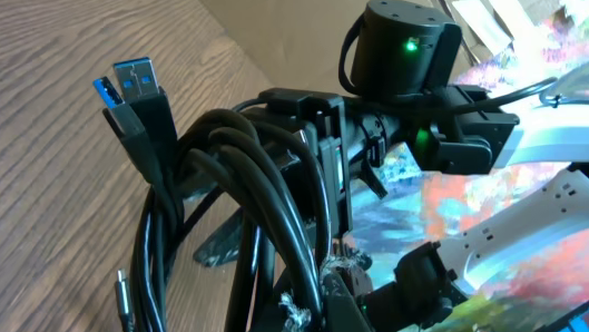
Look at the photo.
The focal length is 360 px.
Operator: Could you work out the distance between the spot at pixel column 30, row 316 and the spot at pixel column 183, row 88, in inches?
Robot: 14.1
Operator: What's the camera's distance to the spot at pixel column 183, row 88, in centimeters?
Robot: 52.0
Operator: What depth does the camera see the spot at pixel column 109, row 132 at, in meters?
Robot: 0.356
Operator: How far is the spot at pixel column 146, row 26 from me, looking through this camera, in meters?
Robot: 0.536
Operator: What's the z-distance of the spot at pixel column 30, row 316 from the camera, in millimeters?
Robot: 219
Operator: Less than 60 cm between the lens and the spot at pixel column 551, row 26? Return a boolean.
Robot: false
